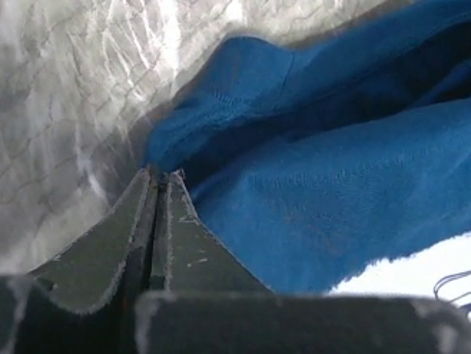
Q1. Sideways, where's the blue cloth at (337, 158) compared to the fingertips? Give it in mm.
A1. 54 millimeters right.

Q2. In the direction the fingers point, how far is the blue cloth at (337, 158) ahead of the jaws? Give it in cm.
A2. 2 centimeters.

